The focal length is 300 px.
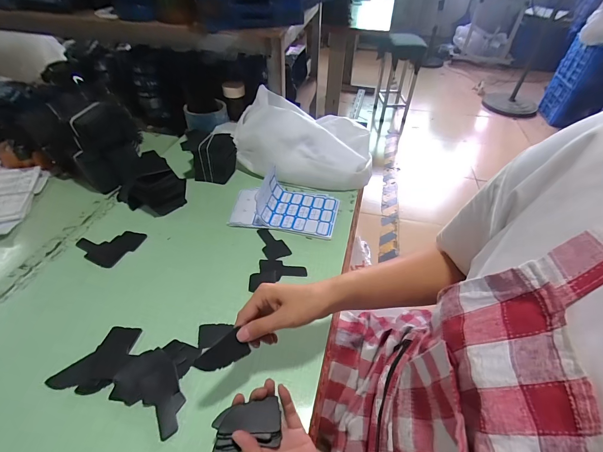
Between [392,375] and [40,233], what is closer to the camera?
[392,375]

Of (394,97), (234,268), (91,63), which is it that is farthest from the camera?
(394,97)

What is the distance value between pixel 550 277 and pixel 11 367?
61.6cm

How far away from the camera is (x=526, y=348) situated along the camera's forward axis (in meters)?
0.191

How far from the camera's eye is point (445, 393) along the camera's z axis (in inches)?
9.67

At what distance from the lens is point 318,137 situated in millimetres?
669

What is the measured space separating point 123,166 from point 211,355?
0.516 m

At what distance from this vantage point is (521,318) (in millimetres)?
199

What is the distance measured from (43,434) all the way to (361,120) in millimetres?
2611

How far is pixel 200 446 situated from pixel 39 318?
12.89 inches

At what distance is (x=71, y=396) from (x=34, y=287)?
221mm

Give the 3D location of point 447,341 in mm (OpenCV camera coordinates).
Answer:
(114, 91, 239)

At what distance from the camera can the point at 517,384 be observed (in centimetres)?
19.0

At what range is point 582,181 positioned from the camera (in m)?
0.201

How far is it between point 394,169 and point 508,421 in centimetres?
206.2

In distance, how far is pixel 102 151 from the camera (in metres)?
0.635

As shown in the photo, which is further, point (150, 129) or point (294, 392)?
point (150, 129)

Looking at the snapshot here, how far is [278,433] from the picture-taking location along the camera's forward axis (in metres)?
0.337

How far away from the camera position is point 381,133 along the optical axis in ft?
8.710

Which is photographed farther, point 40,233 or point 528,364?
point 40,233

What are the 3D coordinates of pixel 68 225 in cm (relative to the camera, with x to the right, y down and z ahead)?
(-46.9, 0.0, 61.3)

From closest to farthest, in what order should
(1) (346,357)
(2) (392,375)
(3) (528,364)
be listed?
1. (3) (528,364)
2. (2) (392,375)
3. (1) (346,357)

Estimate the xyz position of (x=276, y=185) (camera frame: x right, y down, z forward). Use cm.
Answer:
(-5.6, -9.1, 68.6)
